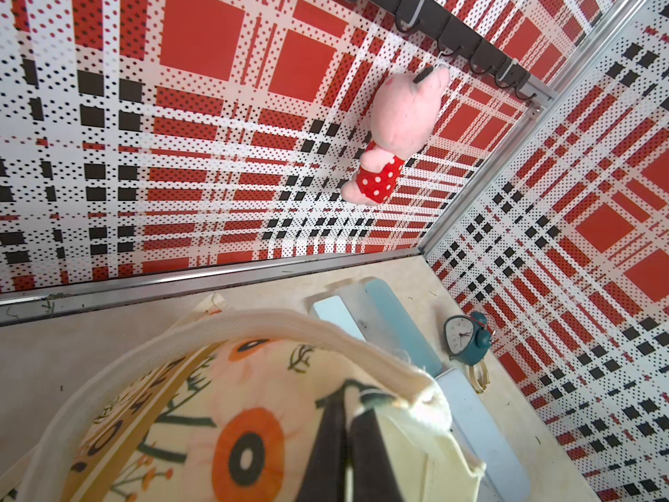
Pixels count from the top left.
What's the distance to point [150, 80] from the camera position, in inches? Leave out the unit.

12.1

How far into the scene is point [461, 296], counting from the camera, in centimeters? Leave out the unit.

86.0

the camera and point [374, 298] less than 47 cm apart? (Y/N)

N.

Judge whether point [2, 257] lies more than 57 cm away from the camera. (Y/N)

N.

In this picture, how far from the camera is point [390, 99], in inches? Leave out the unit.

14.7

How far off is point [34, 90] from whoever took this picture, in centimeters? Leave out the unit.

27.6

